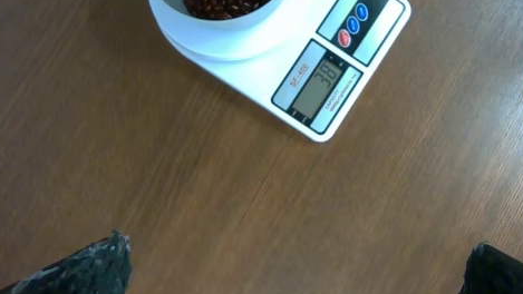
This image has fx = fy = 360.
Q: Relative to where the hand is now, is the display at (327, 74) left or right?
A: Right!
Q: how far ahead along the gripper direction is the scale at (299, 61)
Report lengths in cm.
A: 24.3 cm in the pointing direction.
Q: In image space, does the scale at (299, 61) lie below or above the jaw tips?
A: In the photo, the scale at (299, 61) is above the jaw tips.
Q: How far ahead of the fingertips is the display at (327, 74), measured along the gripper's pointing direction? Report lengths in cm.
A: Estimated 24.0 cm.
